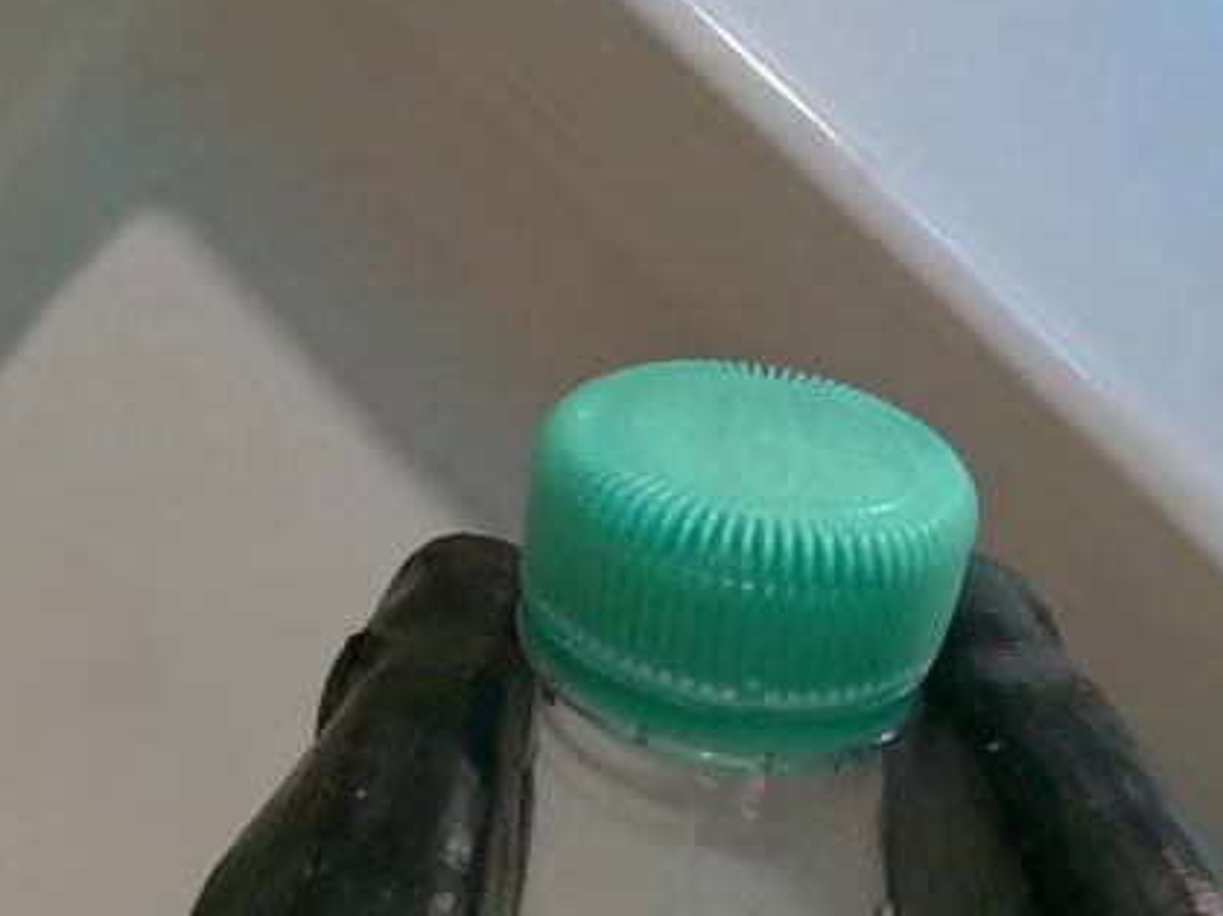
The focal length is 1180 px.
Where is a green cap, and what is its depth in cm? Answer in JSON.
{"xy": [748, 549], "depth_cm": 7.0}
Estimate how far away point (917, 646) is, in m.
0.08
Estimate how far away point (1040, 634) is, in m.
0.08
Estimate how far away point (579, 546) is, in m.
0.07
